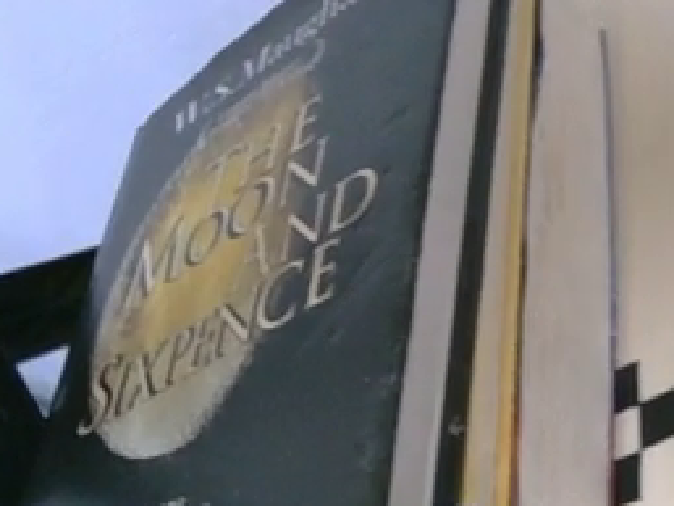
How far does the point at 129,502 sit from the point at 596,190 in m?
0.133

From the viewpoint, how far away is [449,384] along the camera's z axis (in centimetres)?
21.2

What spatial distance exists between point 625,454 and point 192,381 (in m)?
0.098

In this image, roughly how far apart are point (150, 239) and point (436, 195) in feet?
0.389

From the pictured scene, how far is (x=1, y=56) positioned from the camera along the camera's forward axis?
2.052ft

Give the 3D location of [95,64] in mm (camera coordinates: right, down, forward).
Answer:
(-112, -90, 618)

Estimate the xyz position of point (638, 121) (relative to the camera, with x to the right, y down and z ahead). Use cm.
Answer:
(7.8, -3.5, 29.2)

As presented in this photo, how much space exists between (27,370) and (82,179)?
308mm

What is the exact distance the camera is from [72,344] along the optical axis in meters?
0.337

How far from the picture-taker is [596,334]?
0.845ft

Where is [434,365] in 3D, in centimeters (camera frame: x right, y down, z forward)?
(1.8, 2.1, 21.2)

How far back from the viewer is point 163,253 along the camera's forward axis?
31.4 cm

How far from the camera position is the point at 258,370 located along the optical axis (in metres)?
0.245

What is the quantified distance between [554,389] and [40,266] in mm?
188

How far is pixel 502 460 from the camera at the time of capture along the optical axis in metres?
0.214

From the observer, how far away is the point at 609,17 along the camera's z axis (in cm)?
32.2

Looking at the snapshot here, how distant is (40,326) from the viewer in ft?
1.185
